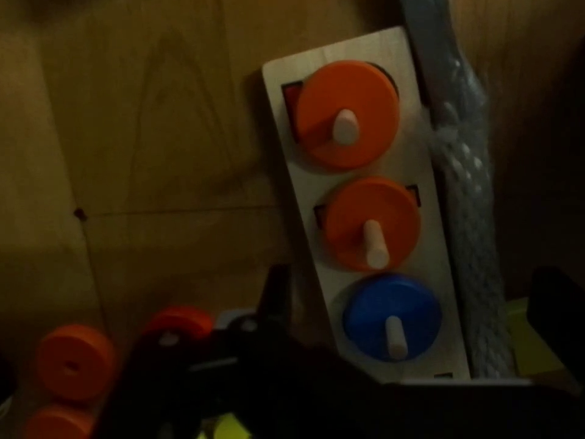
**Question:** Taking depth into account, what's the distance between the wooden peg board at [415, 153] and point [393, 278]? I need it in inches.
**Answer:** ~1.9 inches

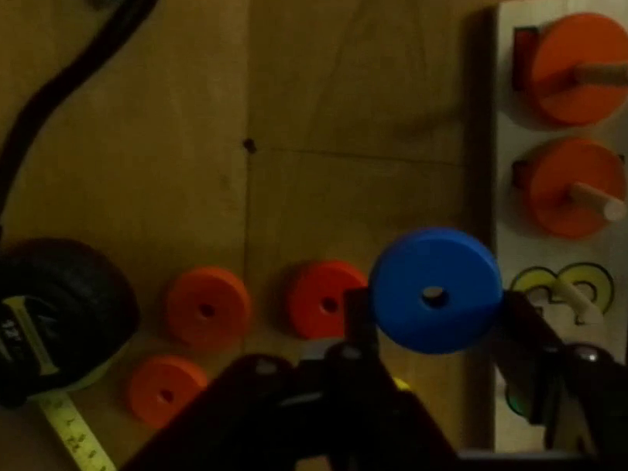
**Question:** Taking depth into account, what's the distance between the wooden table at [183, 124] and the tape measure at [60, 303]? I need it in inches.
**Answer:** ~3.4 inches

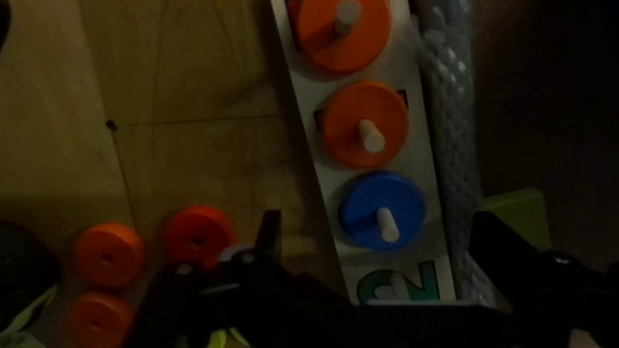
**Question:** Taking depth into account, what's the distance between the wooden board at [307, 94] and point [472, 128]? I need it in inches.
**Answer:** ~2.8 inches

